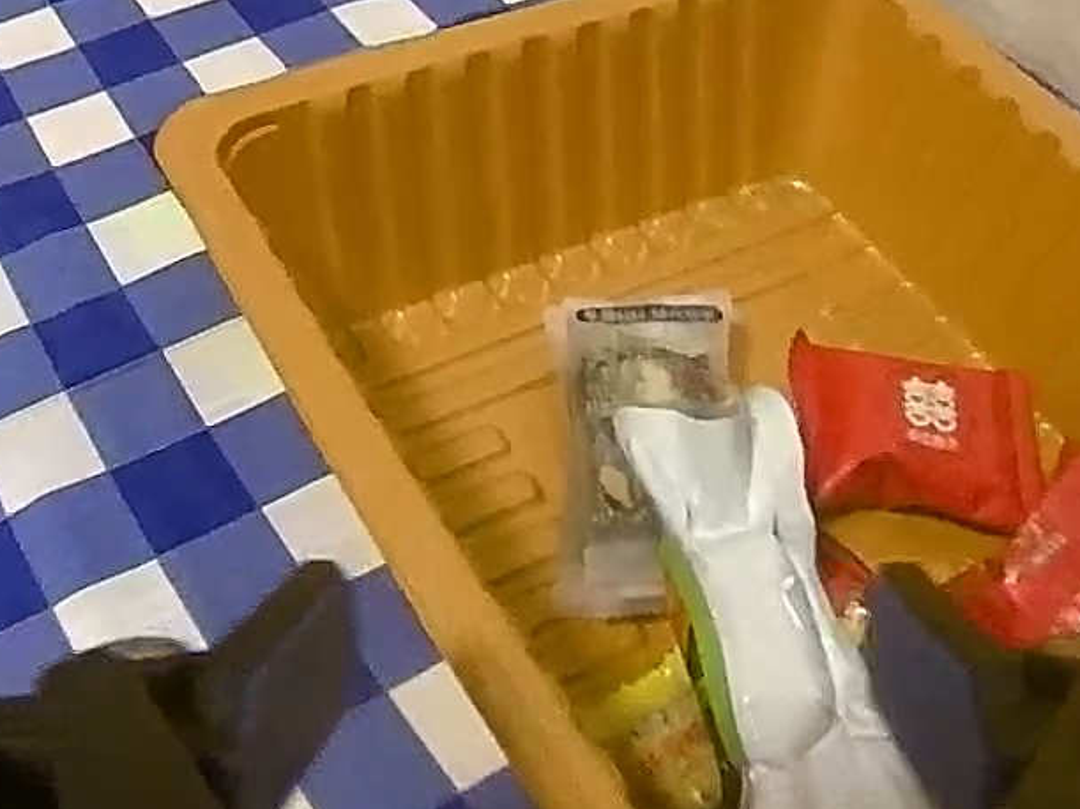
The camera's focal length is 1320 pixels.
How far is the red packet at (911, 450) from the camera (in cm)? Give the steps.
Physical span ~ 3.6 cm
Edges: (901, 511), (926, 363)
Apparent span = sqrt((926 - 901)**2 + (511 - 363)**2) = 150 px
Depth = focal length * physical span / apparent span = 1320 * 3.6 / 150 = 31.7 cm
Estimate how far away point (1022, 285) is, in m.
0.339
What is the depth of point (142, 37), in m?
0.410
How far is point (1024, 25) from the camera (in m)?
0.450
